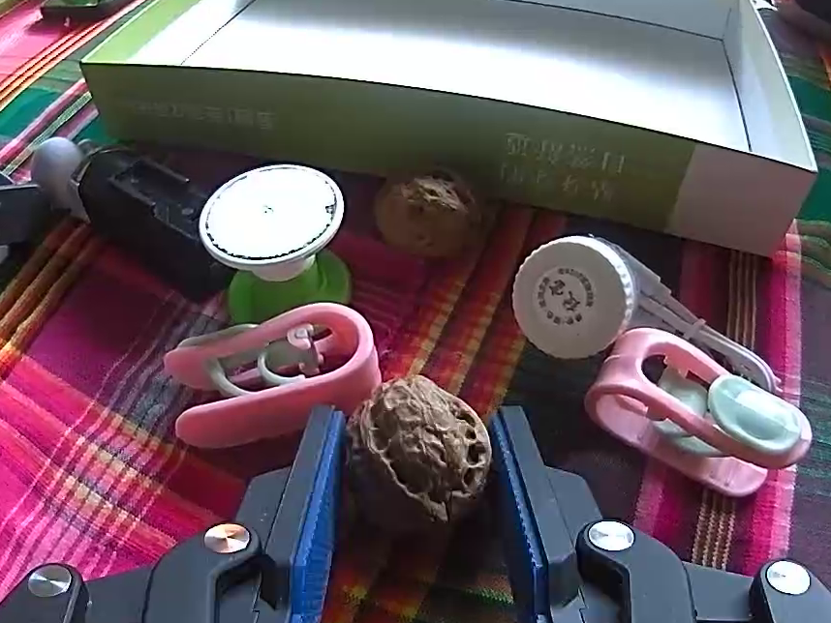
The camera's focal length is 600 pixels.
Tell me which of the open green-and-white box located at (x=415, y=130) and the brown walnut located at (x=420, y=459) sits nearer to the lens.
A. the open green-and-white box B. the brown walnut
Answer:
B
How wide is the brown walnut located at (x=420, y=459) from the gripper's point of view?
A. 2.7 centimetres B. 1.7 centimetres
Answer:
A
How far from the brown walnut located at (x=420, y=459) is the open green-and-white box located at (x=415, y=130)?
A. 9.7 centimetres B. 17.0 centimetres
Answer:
A
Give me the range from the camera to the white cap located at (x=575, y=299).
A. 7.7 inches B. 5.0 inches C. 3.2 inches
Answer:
B
